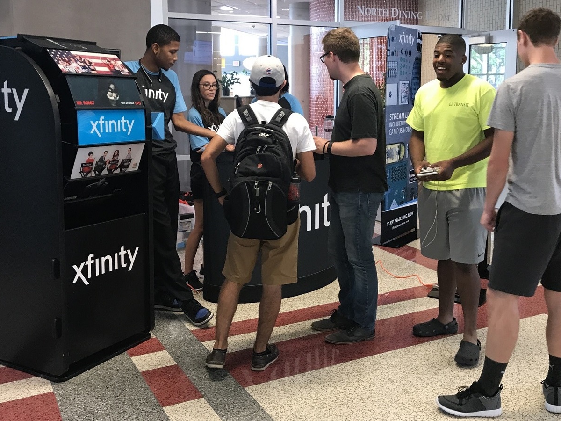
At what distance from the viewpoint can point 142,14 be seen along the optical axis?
5.07 metres

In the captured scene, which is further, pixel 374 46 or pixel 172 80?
pixel 374 46

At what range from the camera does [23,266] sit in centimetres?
274

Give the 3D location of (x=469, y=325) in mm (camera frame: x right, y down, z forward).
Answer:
(951, 577, 2910)

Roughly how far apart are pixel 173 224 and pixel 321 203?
99cm

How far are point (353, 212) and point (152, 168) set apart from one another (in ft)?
3.61

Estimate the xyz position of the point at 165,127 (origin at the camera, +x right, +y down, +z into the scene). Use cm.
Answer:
(-70, -50, 362)

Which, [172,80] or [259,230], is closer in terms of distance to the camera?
[259,230]

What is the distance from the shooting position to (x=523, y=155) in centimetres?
220

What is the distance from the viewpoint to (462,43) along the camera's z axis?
9.62ft

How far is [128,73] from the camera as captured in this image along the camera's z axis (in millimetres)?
2782

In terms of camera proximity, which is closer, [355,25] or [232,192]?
[232,192]

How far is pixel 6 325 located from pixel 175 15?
3.69 m

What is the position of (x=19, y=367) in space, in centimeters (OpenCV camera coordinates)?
(-124, 75, 285)

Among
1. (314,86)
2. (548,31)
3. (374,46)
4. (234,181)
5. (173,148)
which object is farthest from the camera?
(314,86)

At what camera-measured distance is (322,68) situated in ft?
22.2

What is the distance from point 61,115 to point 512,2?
286 inches

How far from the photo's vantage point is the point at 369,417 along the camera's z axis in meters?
2.39

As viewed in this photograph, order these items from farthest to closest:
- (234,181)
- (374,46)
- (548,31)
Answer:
1. (374,46)
2. (234,181)
3. (548,31)

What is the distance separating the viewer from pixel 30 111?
2565 millimetres

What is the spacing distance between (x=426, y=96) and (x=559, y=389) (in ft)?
5.12

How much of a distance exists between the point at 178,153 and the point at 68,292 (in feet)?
10.8

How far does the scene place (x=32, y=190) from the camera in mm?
2646
